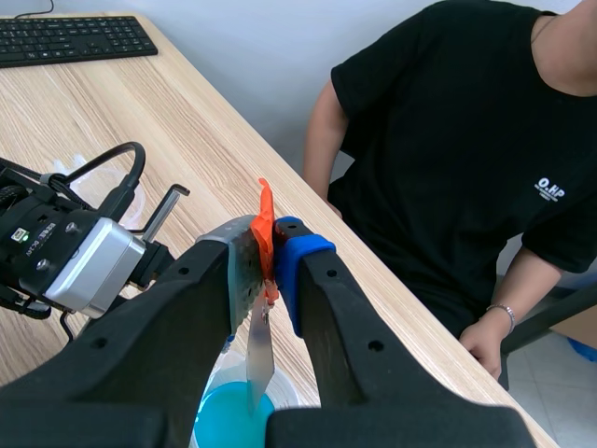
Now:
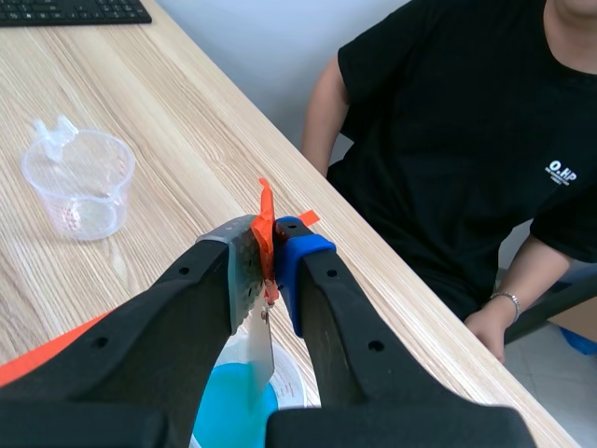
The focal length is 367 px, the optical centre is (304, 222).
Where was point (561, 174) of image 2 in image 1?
[549, 190]
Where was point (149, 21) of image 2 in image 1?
[156, 53]
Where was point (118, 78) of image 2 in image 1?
[128, 110]
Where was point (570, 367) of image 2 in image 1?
[576, 374]
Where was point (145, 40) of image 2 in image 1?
[152, 72]
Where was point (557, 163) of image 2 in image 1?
[545, 180]
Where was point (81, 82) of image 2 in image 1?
[93, 116]
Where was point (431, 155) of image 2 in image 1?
[425, 174]
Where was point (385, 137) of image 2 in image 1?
[381, 157]
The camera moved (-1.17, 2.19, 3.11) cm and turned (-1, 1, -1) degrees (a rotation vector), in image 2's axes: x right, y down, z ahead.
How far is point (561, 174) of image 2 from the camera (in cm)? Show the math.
Match in image 1: (549, 190)
Lens distortion: small
Corrected for the turn = (549, 190) rotated by (1, -1, 1) degrees = (541, 188)
Disparity in x = 541 − 561 = -20 px
Pixels from centre = 541 − 304 = 237 px
Depth = (focal length × move right − pixels from centre × move ahead) / disparity = (367 × (-1.17) − 237 × 3.11) / (-20) = (-429.39 − 737.07) / (-20) = -1166.46 / (-20) = 58.3 cm
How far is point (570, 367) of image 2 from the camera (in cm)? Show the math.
Match in image 1: (576, 374)
Lens distortion: small
Corrected for the turn = (576, 374) rotated by (1, -1, 1) degrees = (562, 369)
Disparity in x = 562 − 570 = -8 px, too small to triangulate
Estimated depth ≈ 148.5 cm
